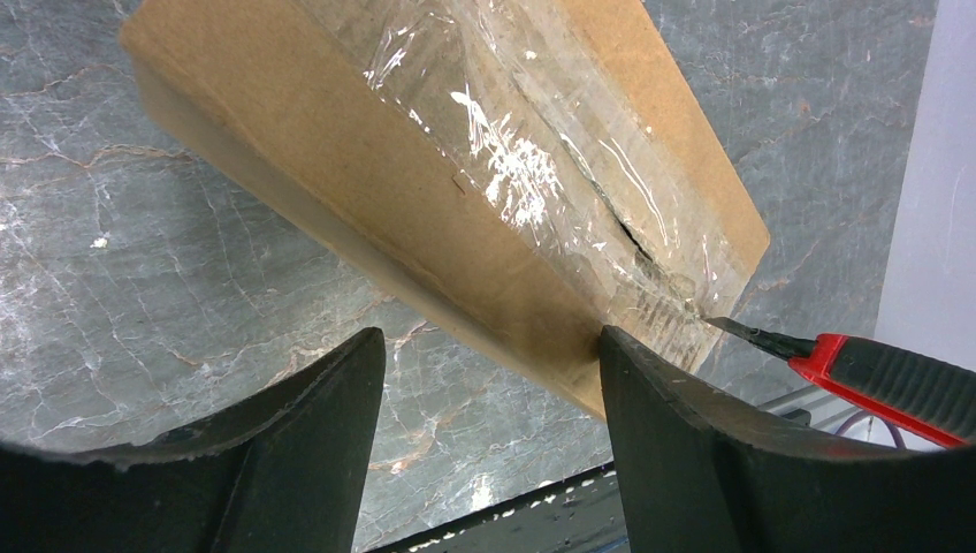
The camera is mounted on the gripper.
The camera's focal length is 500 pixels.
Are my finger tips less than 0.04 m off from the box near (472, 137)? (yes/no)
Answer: No
